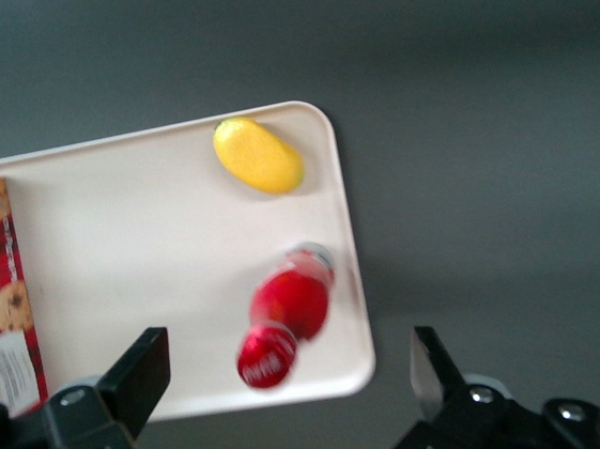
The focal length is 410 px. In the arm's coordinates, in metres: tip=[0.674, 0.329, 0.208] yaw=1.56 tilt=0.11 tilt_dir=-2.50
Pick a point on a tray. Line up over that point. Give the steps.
Tray: pixel (147, 258)
Where the gripper would land: (319, 242)
Error right in the picture ≈ -0.164 m
Error up in the picture ≈ -0.015 m
Picture right, in the arm's axes = (cos(yaw), sin(yaw)) = (cos(1.56), sin(1.56)) = (0.011, 1.000)
Picture up, in the arm's axes = (-sin(yaw), cos(yaw)) = (-1.000, 0.011)
Move = error right · picture right + error up · picture up = -0.164 · (0.011, 1.000) + (-0.015) · (-1.000, 0.011) = (0.013, -0.164) m
Target = tip + move = (0.674, 0.329) + (0.013, -0.164) = (0.687, 0.165) m
Distance to move = √(0.013² + (-0.164)²) = 0.165 m
Lined up already (within 0.02 m)? 0.165 ≥ 0.02, so no
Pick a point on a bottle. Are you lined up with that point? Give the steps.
Bottle: pixel (283, 316)
Where the gripper would land: (319, 242)
Error right in the picture ≈ -0.014 m
Error up in the picture ≈ -0.022 m
Picture right, in the arm's axes = (cos(yaw), sin(yaw)) = (cos(1.56), sin(1.56)) = (0.011, 1.000)
Picture up, in the arm's axes = (-sin(yaw), cos(yaw)) = (-1.000, 0.011)
Move = error right · picture right + error up · picture up = -0.014 · (0.011, 1.000) + (-0.022) · (-1.000, 0.011) = (0.022, -0.014) m
Target = tip + move = (0.674, 0.329) + (0.022, -0.014) = (0.696, 0.315) m
Distance to move = √(0.022² + (-0.014)²) = 0.026 m
Lined up (within 0.02 m)? 0.026 ≥ 0.02, so no
